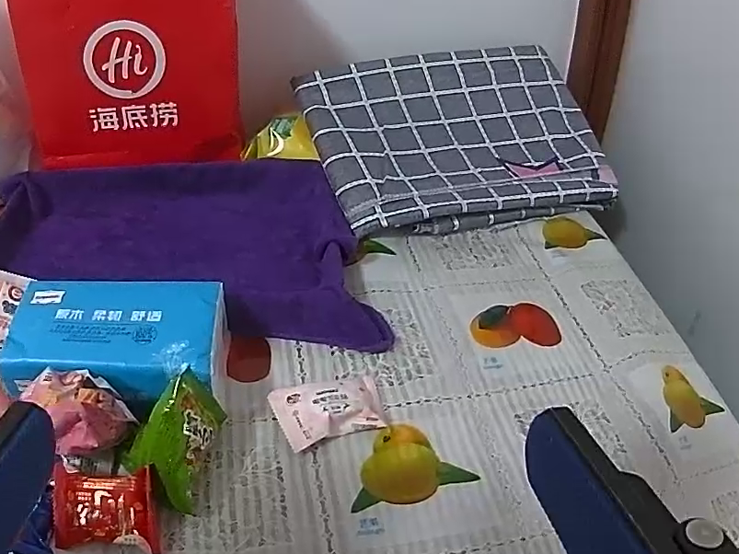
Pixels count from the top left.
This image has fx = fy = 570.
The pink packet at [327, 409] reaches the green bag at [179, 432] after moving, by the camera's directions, 88 millimetres left, 1 millimetre down and 49 millimetres back.
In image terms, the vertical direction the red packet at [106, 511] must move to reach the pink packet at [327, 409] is up.
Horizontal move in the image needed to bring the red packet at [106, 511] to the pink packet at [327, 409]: right.
